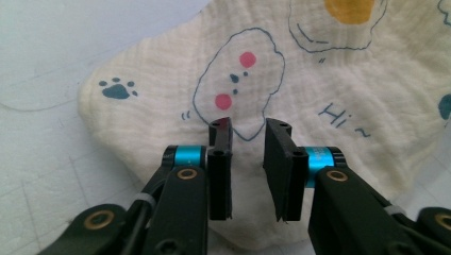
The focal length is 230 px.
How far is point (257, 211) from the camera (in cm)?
8.7
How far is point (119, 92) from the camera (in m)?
0.093
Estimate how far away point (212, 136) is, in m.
0.090
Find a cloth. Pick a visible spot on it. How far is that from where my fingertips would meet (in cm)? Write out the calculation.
Where the fingertips would meet: at (245, 142), depth: about 11.4 cm
Cloth: at (331, 66), depth: about 12.3 cm
Forward = object depth - fingertip depth = 12.3 - 11.4 = 0.9 cm
Right of the fingertips: about 4.7 cm
Down from the fingertips: about -4.0 cm
Total distance = sqrt(forward^2 + right^2 + down^2) = sqrt(0.9^2 + 4.7^2 + (-4.0)^2) = 6.2 cm
